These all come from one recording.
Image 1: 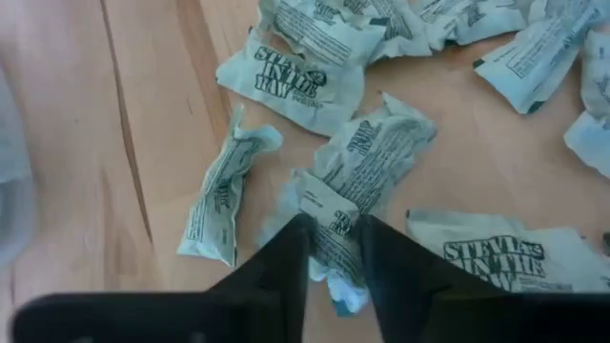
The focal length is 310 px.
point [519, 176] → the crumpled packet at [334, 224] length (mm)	71
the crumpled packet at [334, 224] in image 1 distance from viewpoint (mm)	101
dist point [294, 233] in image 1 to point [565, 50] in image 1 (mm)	118
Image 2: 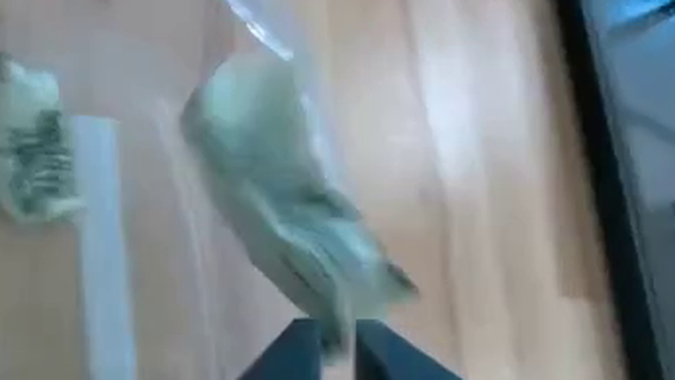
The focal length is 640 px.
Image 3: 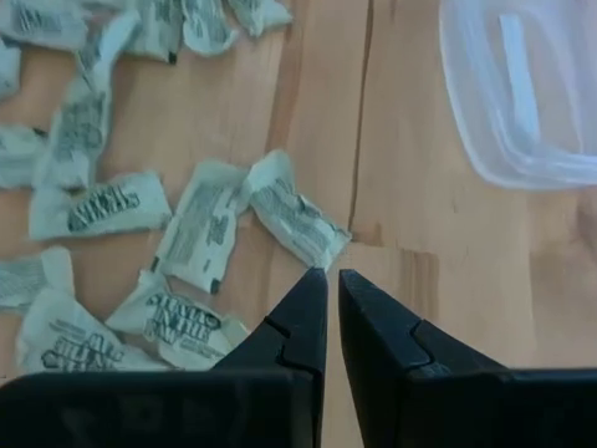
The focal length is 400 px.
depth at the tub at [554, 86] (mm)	218
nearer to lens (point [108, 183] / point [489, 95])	point [108, 183]
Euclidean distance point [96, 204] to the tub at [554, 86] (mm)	239
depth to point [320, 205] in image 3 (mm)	186
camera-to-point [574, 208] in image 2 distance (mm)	338
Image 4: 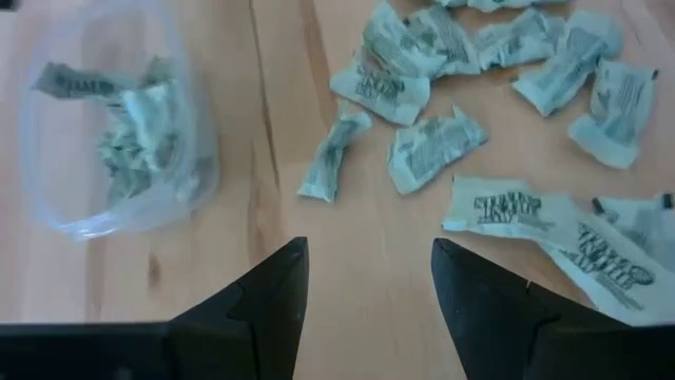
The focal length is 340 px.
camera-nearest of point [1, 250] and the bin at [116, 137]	bin at [116, 137]
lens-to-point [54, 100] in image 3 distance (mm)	192
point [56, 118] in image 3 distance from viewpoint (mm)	181
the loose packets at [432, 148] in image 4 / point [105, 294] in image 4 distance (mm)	204
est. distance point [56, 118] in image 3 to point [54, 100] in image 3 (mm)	18
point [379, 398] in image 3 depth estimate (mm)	73
